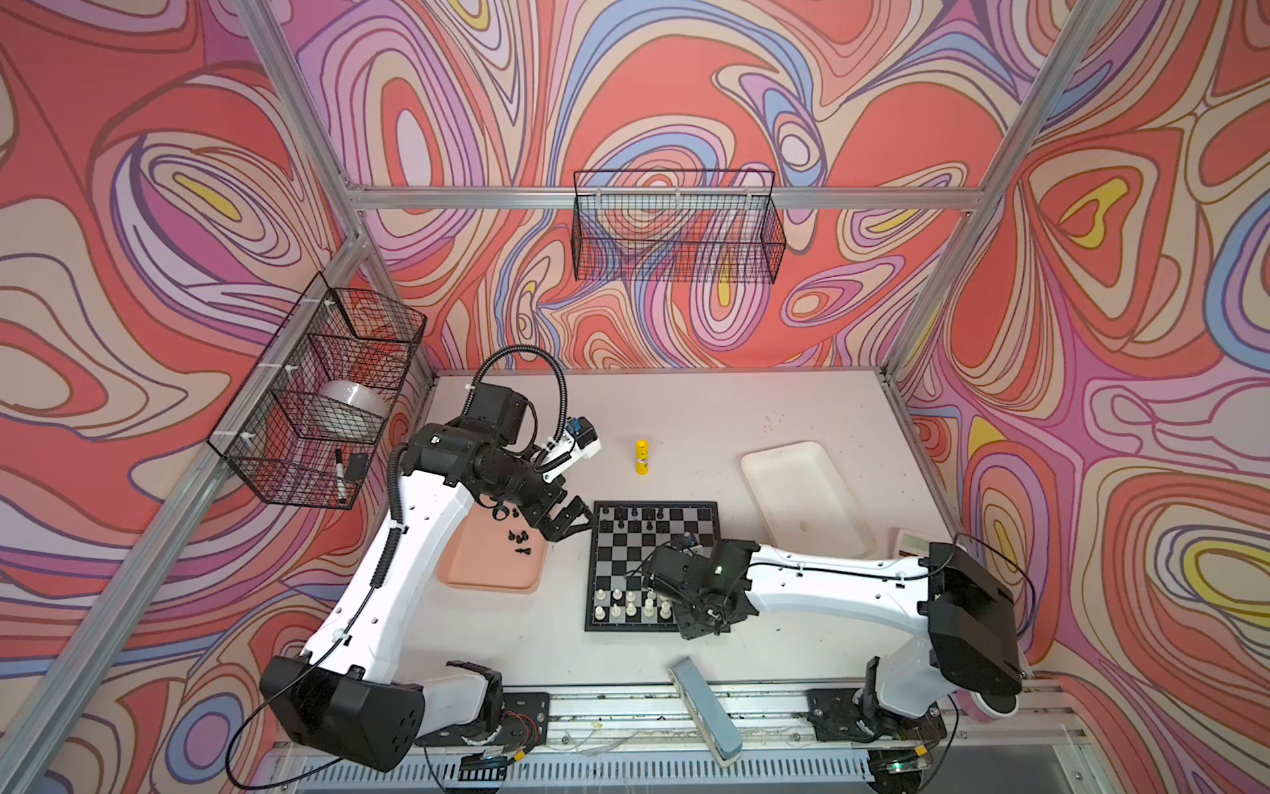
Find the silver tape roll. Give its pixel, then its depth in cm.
(355, 395), 74.8 cm
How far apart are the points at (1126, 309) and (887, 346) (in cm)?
57.1
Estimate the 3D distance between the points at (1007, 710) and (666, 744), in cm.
50.7
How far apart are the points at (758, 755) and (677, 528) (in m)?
0.38
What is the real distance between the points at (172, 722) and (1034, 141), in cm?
151.1
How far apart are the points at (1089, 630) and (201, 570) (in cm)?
124.8
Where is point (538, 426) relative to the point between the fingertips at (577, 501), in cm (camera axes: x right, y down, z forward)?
-3.7, -11.3, -10.1
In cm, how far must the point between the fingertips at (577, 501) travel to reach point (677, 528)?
29.4
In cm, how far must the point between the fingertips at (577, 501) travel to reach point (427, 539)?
29.6
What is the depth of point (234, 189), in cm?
67.8
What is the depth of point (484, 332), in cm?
118.2
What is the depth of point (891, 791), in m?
0.71
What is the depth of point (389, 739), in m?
0.41
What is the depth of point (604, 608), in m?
0.83
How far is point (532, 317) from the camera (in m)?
1.15
